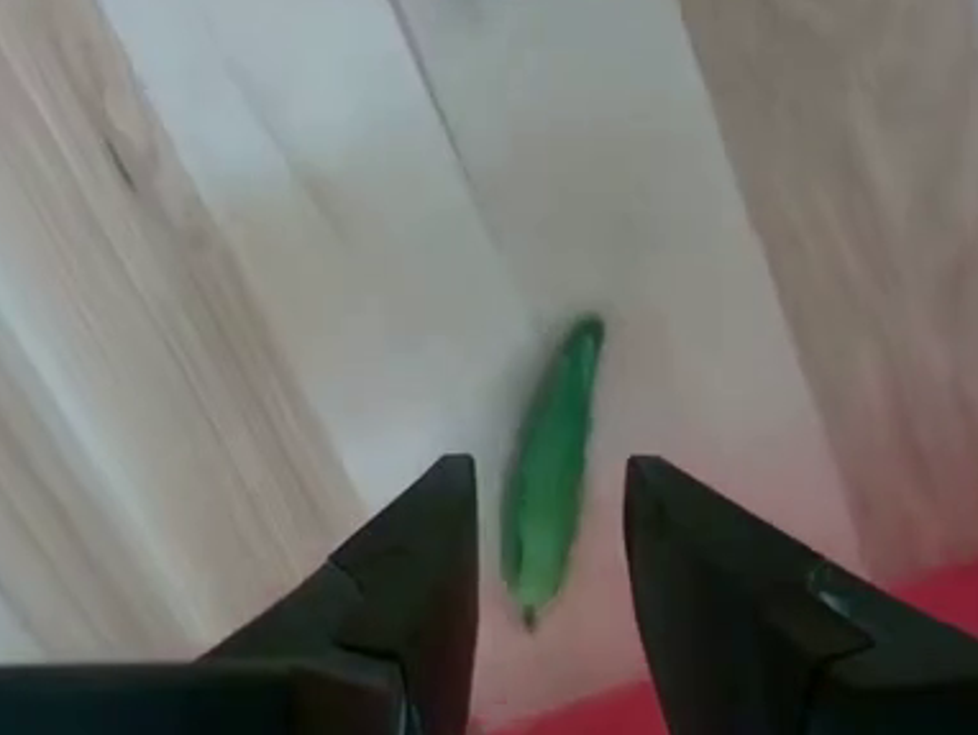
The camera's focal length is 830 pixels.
(1) If I'm looking through this camera, how far away is the small green chilli at pixel (x=549, y=464) in cm?
Solution: roughly 15.2 centimeters
(2) Planning a pinch grasp on the small green chilli at pixel (x=549, y=464): how wide is it in cm?
Solution: roughly 1.3 centimeters
